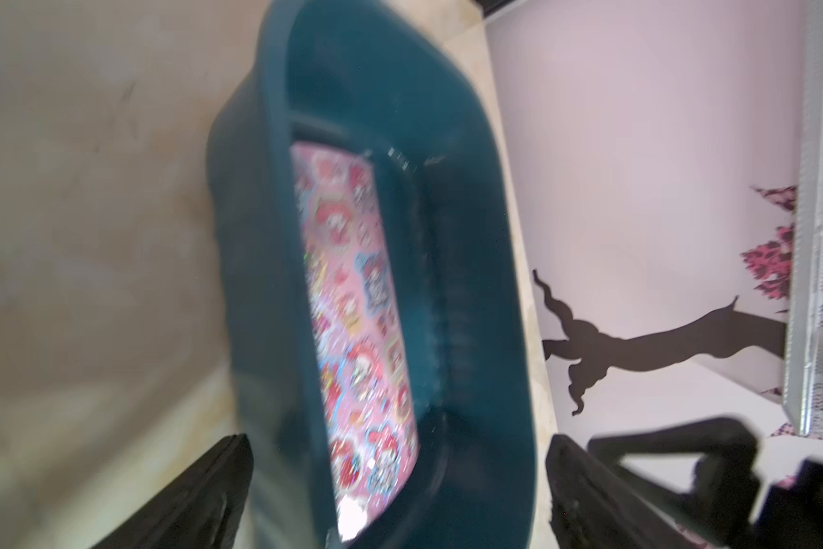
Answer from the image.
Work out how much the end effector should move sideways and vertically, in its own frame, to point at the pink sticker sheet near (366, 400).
left by 1.2 centimetres, down by 4.0 centimetres
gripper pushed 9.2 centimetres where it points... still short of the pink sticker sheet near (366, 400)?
nope
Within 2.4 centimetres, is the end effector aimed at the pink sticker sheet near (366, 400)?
nope
